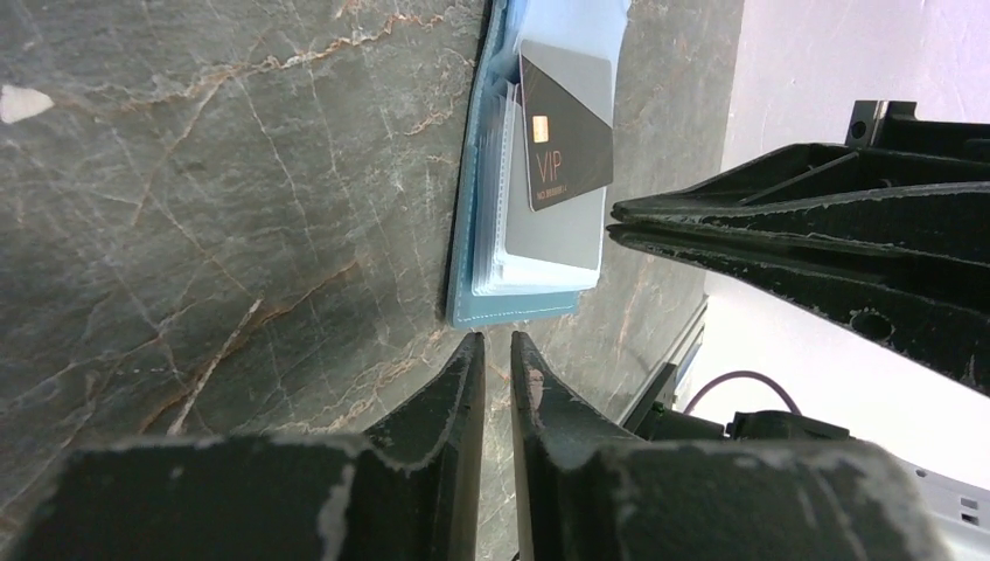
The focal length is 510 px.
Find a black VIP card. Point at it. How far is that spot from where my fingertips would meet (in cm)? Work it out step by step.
Where the fingertips would meet: at (496, 345), depth: about 14.9 cm
Black VIP card: at (569, 134), depth: about 19.0 cm
Ahead = object depth - fingertip depth = 19.0 - 14.9 = 4.1 cm
Right of the fingertips: about 2.7 cm
Down from the fingertips: about -7.4 cm
Straight-line distance = sqrt(ahead^2 + right^2 + down^2) = sqrt(4.1^2 + 2.7^2 + (-7.4)^2) = 8.9 cm
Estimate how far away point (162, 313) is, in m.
0.091
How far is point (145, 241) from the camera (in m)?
0.086
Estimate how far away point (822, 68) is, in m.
0.555
